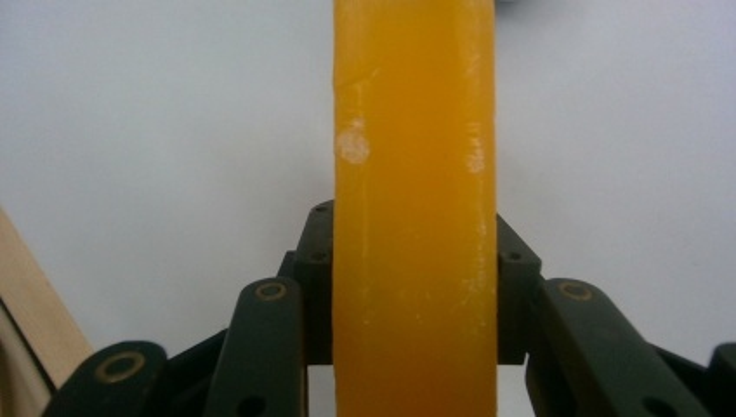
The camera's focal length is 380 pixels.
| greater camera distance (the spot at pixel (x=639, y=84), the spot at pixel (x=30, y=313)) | The spot at pixel (x=639, y=84) |
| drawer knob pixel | Can't see any drawer knob |
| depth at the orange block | 7 cm |
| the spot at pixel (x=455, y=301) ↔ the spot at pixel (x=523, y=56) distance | 20 cm |
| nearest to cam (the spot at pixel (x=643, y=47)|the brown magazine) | Not in view |
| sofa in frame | NO |
